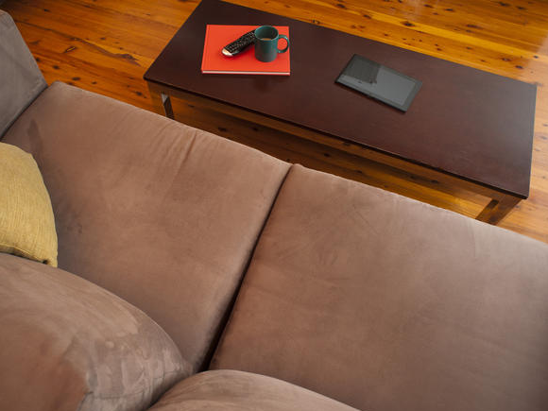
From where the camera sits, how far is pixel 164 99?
61.6 inches

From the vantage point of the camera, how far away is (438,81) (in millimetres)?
1441

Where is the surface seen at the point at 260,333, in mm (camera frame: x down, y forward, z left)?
(290, 920, 32)

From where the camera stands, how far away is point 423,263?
3.29 feet

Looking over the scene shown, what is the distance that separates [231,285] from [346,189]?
1.33ft

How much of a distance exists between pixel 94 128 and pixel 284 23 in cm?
87

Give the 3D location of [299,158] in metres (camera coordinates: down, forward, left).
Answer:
(-0.21, 1.76, -0.11)

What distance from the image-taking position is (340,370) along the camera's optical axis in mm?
880

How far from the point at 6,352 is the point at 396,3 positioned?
2.53 m

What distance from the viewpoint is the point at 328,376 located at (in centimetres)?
87

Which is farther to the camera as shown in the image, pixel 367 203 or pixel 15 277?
pixel 367 203

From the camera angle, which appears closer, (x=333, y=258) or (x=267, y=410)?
(x=267, y=410)

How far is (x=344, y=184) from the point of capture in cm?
114

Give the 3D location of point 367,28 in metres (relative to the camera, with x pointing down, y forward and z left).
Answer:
(-0.96, 2.22, -0.51)

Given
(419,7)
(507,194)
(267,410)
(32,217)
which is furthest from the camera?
(419,7)

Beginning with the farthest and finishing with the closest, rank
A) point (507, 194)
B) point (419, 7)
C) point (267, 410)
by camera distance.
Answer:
point (419, 7) → point (507, 194) → point (267, 410)

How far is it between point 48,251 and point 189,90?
757 millimetres

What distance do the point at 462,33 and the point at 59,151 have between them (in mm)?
2110

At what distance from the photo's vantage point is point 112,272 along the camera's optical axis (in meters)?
0.96

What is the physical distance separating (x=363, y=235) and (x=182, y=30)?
1.08m

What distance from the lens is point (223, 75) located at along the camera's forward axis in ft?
4.68

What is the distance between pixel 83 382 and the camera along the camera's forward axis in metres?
0.51

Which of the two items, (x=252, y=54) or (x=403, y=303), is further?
(x=252, y=54)
